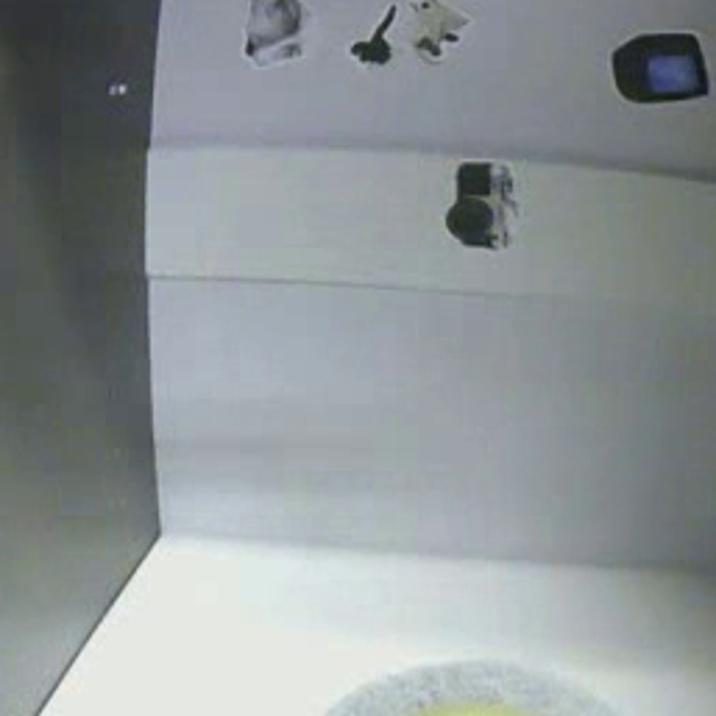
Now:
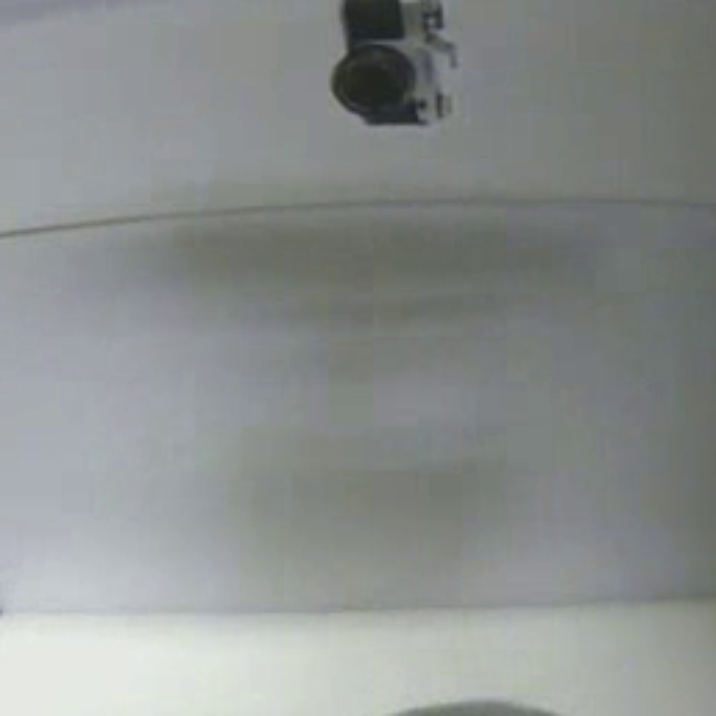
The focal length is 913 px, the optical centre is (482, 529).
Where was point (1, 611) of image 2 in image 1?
[164, 532]
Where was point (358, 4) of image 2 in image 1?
[466, 172]
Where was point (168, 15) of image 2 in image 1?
[355, 164]
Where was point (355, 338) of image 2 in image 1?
[438, 373]
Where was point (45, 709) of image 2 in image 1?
[196, 589]
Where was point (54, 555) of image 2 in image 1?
[210, 496]
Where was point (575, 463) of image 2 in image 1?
[562, 465]
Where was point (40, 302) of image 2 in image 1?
[245, 327]
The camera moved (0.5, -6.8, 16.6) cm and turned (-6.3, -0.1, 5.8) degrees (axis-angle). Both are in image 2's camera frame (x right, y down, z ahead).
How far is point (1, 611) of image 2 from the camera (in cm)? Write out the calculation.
In image 1: (164, 532)
Lens distortion: too large to triangulate
Depth by eye ~ 32.1 cm
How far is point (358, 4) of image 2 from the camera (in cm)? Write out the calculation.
In image 1: (466, 172)
Lens distortion: too large to triangulate
Depth by eye ~ 20.2 cm
